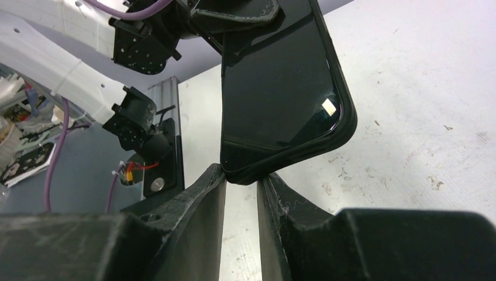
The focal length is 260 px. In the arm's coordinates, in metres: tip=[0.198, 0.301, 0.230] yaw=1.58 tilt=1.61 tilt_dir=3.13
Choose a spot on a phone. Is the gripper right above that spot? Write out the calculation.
Phone: pixel (290, 113)
Spot straight below the gripper: (241, 171)
Error right in the image: about 0.037 m
Error up in the image: about 0.005 m
Image right, in the arm's axes = (cos(yaw), sin(yaw)) = (cos(1.58), sin(1.58)) = (-0.009, 1.000)
Image up, in the arm's axes = (-sin(yaw), cos(yaw)) = (-1.000, -0.009)
Move = error right * image right + error up * image up = 0.037 * (-0.009, 1.000) + 0.005 * (-1.000, -0.009) = (-0.005, 0.037) m
New position = tip + move = (0.198, 0.301) + (-0.005, 0.037) = (0.193, 0.338) m
Distance to move = sqrt((-0.005)^2 + 0.037^2) = 0.037 m
Lined up (within 0.02 m)? 0.037 >= 0.02, so no
